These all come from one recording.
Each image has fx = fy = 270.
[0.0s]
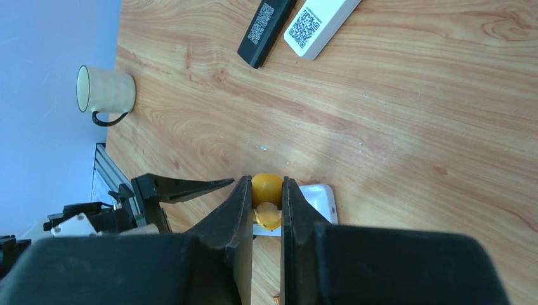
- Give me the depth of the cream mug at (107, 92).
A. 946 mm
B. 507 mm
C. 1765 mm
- B. 507 mm
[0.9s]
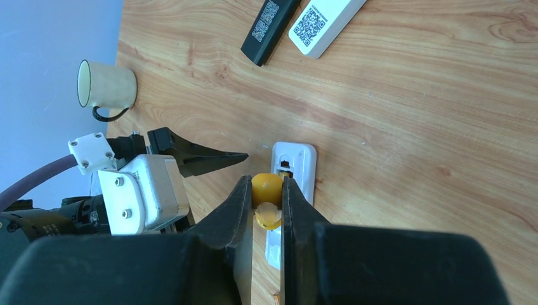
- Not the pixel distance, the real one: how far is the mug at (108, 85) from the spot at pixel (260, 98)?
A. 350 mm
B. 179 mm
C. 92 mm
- A. 350 mm
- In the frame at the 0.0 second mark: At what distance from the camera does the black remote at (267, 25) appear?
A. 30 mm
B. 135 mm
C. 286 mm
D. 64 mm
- C. 286 mm
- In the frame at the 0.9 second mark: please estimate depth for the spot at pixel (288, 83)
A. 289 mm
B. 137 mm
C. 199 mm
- A. 289 mm
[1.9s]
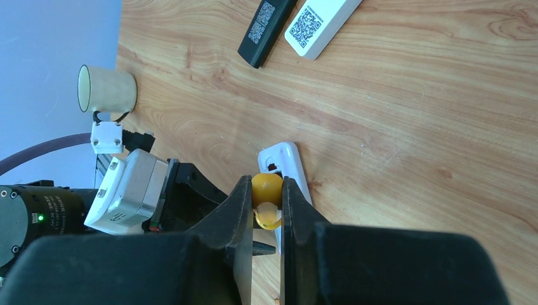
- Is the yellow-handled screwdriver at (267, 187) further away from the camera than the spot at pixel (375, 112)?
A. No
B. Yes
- A. No
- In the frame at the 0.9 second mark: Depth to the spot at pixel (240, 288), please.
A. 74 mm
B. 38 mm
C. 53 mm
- A. 74 mm
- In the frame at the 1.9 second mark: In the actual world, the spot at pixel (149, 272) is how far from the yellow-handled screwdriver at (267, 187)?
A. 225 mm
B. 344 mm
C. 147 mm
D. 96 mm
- D. 96 mm
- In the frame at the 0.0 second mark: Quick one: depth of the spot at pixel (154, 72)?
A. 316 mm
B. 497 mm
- B. 497 mm
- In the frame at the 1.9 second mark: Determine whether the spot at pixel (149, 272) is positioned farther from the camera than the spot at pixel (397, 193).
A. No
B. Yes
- A. No
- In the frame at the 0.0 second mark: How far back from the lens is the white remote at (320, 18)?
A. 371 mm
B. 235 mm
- B. 235 mm
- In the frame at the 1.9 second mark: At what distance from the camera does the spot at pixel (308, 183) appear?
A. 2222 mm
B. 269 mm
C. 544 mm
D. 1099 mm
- B. 269 mm
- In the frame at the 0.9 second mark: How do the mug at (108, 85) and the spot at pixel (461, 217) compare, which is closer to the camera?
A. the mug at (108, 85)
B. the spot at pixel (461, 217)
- B. the spot at pixel (461, 217)
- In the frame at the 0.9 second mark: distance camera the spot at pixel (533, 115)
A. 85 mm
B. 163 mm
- B. 163 mm
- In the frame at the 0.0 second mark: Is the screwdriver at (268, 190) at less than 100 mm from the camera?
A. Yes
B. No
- B. No
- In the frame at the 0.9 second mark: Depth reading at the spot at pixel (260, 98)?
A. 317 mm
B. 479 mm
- A. 317 mm
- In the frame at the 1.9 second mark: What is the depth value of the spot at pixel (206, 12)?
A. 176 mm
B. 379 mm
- B. 379 mm
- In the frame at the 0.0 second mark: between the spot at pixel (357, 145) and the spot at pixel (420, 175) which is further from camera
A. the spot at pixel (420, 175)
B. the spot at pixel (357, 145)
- B. the spot at pixel (357, 145)
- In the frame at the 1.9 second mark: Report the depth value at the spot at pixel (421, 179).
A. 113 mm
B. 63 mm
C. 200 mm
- C. 200 mm
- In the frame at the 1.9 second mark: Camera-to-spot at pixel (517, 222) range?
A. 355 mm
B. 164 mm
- B. 164 mm
